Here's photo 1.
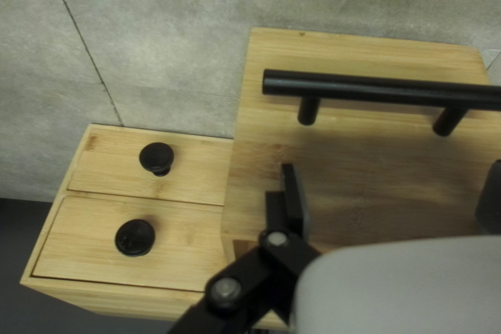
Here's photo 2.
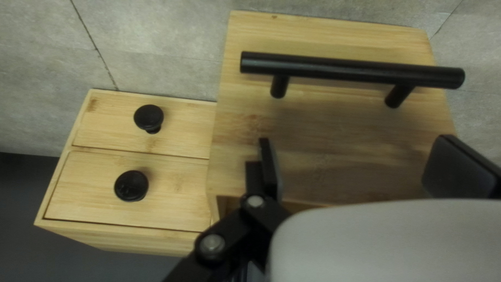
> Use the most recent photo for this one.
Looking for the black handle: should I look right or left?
right
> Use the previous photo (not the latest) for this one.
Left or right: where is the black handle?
left
